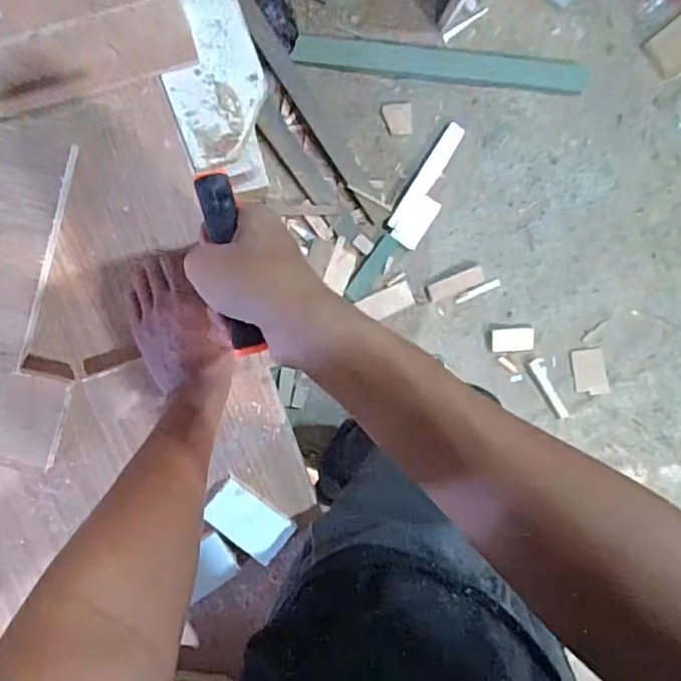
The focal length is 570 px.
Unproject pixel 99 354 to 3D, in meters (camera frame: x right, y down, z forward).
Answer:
(-0.222, 0.013, 0.530)

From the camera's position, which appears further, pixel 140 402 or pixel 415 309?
pixel 415 309

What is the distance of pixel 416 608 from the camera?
16.64 inches

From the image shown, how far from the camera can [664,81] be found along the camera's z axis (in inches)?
49.26

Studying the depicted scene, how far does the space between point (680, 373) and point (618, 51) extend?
2.408 feet

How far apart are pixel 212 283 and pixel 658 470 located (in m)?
1.369

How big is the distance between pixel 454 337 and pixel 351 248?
30.7 cm

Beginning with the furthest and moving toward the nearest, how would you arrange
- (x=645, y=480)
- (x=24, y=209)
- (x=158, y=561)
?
(x=645, y=480), (x=24, y=209), (x=158, y=561)

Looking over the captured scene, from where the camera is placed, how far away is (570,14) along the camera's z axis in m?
1.209

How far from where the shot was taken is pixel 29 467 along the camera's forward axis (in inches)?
20.65

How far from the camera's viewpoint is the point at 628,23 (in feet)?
4.017

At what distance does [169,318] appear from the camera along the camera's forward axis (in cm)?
48.3

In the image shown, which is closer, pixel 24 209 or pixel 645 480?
pixel 24 209

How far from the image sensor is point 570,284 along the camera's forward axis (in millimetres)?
1302

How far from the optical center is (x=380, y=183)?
1.253 meters

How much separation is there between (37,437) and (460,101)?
3.540 feet

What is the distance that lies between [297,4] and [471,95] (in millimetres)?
408

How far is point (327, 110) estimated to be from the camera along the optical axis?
1231 millimetres

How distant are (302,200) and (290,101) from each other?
20.5cm

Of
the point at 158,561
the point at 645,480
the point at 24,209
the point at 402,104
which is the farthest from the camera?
the point at 645,480

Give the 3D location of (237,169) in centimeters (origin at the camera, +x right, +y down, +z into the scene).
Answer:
(-19.7, -32.8, 109.6)

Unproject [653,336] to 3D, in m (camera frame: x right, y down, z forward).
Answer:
(0.729, -0.008, 1.335)

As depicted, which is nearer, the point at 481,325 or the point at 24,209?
the point at 24,209
